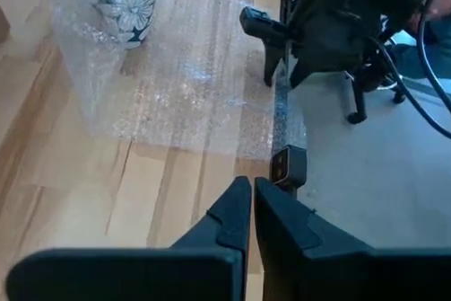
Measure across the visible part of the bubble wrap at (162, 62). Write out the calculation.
Actual span ≈ 28.8 cm
Opposite edges: (60, 48), (262, 76)
Apparent span = √((262 − 60)² + (76 − 48)²) = 204 px
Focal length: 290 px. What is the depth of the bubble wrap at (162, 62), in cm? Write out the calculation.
Depth = focal length × actual span / apparent span = 290 × 28.8 / 204 = 40.9 cm
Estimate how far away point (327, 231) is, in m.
0.066
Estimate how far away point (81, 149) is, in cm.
33.9
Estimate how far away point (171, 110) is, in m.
0.394
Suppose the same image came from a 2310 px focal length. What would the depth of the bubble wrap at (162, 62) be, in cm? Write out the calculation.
Depth = focal length × actual span / apparent span = 2310 × 28.8 / 204 = 326.1 cm
